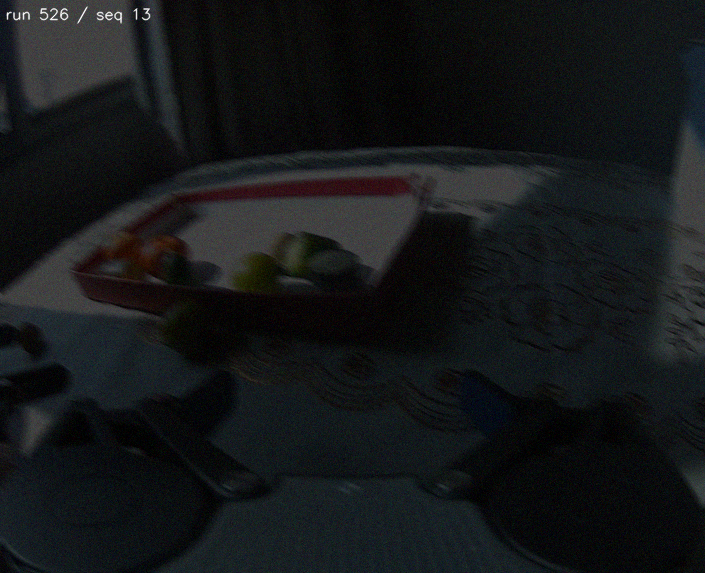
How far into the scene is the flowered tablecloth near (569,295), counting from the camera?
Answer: 214 millimeters.
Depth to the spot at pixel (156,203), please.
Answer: 554 millimeters.
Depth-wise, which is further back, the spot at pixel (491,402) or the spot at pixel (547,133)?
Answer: The spot at pixel (547,133).
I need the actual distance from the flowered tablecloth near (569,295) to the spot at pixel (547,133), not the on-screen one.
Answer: 1021 millimeters.
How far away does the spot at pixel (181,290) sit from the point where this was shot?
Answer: 228 millimeters.
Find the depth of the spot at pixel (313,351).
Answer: 208 millimeters.
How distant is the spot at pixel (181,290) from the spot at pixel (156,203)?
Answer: 422 millimeters.
